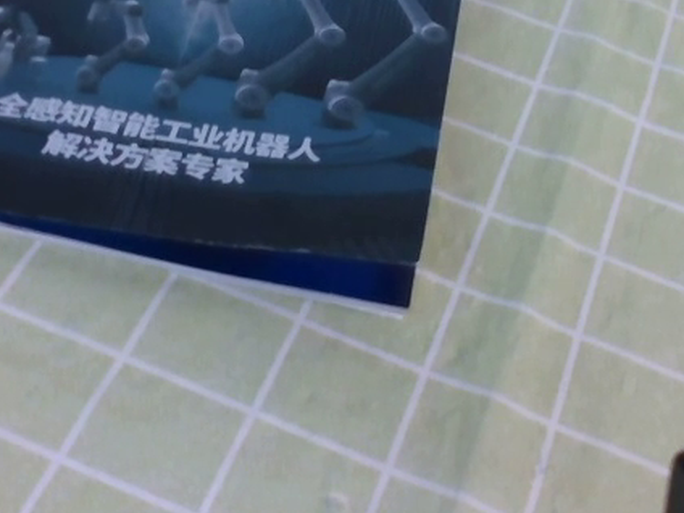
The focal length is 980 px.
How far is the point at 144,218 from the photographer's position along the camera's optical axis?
0.355 metres

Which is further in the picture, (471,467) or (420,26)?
(420,26)

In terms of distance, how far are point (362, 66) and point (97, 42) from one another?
108 mm

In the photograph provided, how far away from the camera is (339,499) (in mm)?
315

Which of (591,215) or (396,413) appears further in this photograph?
(591,215)

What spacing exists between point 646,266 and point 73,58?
24.1 cm

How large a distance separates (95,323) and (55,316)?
14 millimetres

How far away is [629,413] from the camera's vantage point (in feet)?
1.139

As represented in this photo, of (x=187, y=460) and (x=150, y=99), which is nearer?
(x=187, y=460)

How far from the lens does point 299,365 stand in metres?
0.338

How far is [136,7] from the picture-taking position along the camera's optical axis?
41.2 centimetres

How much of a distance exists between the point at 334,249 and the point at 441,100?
9.1 centimetres

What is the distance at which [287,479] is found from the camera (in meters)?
0.316

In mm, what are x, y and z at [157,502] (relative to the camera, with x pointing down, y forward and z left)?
(77, 306, 57)

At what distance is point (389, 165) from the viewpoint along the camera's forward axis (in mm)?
384

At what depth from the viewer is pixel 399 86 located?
1.341 feet

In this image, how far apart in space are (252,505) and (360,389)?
0.180 ft

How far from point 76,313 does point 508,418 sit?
0.502ft

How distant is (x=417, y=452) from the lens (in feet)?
1.073

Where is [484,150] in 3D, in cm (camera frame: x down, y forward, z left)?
(-4.4, 40.4, -5.9)

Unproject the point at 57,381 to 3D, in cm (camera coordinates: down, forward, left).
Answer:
(4.1, 32.2, 9.3)
